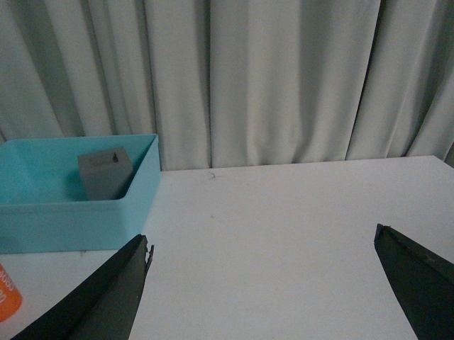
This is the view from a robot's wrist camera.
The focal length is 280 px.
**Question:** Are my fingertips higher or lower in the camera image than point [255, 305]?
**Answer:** Higher.

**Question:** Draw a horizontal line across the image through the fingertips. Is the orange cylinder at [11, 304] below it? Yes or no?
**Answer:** Yes.

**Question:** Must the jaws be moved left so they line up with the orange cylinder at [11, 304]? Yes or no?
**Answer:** Yes.

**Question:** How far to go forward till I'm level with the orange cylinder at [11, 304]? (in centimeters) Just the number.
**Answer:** 15

